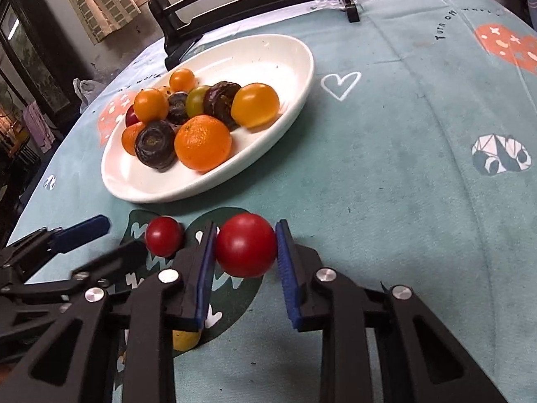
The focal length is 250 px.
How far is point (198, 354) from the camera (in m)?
0.121
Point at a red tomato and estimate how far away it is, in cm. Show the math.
Location: (246, 244)
Endpoints: (246, 211), (246, 278)
Span in the image = 278 − 211 = 67 px
True span ≈ 3.1 cm
Depth = focal length × true span ÷ span in the image = 250 × 3.1 ÷ 67 = 11.6 cm
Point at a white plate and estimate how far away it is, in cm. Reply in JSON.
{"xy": [293, 76], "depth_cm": 24.6}
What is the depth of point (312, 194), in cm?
16.6
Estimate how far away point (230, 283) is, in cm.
14.8
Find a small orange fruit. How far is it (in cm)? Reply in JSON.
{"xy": [186, 338], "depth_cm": 11.7}
